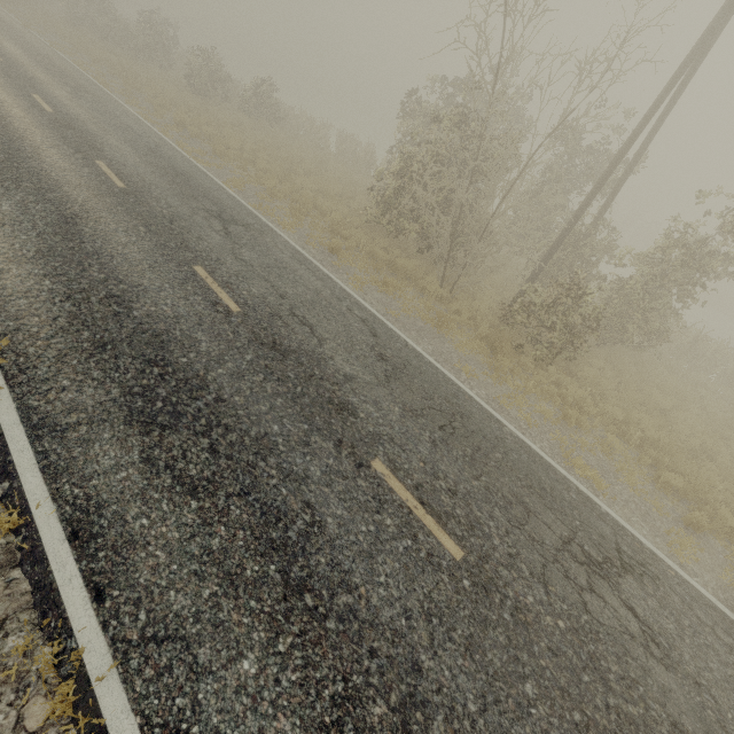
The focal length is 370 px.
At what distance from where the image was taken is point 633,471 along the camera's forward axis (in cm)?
835

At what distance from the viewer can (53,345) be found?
5.27m

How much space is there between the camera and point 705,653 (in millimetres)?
5203

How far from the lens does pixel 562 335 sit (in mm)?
11719

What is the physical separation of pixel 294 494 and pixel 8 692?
2.80m

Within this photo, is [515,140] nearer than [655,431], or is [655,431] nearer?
[655,431]

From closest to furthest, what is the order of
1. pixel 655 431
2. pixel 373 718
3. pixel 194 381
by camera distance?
pixel 373 718 → pixel 194 381 → pixel 655 431

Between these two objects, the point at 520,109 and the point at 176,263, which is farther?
the point at 520,109

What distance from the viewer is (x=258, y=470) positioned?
4852 millimetres

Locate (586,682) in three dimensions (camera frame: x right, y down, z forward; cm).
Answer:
(254, 366, 425)

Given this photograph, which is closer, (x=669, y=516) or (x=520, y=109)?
(x=669, y=516)

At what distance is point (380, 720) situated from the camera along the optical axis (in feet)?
11.1

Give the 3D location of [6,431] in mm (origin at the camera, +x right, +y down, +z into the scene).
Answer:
(-4146, 745, 4219)

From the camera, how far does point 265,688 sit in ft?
10.8

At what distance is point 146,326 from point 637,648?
8.58 metres

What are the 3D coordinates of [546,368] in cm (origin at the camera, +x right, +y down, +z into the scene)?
(532, 5, 1088)

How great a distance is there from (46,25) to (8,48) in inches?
504

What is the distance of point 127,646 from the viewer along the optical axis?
321cm

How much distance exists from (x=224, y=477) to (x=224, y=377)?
181 centimetres

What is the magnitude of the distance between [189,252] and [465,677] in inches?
355

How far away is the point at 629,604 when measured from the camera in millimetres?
5340

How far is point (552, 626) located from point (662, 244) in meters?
11.4

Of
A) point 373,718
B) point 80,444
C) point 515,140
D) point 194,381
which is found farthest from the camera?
point 515,140
